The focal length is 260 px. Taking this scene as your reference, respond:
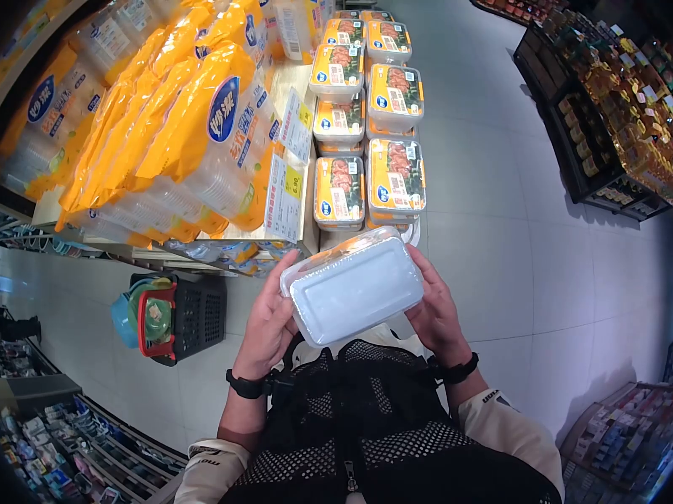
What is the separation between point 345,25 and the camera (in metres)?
0.53

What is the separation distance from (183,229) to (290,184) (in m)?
0.23

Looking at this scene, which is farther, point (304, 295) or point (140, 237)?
point (140, 237)

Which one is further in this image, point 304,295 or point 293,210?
point 293,210

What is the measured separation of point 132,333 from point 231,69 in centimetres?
97.2

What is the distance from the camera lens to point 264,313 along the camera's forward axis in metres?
0.33

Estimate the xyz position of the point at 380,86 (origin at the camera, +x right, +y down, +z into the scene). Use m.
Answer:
(0.092, -0.355, 0.467)

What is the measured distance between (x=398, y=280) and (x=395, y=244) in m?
0.04

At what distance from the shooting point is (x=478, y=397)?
1.032 feet

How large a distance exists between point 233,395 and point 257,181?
1.197 feet

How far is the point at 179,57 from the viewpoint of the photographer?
0.31 meters

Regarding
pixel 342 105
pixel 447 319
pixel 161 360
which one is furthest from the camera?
pixel 161 360

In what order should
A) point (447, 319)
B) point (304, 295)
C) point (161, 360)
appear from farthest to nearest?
1. point (161, 360)
2. point (447, 319)
3. point (304, 295)

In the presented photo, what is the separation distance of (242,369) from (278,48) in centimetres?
78.8

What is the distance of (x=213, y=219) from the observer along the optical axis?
455 mm

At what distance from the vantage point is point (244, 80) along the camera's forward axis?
0.33 m

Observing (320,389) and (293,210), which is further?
(293,210)

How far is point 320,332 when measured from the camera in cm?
27.2

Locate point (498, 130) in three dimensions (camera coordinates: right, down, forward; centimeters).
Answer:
(127.2, -96.7, 159.0)

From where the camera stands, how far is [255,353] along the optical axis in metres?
0.31

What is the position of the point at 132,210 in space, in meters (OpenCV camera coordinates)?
(-0.356, -0.071, 0.344)

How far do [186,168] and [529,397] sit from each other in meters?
2.48

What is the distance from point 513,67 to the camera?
175.6 centimetres
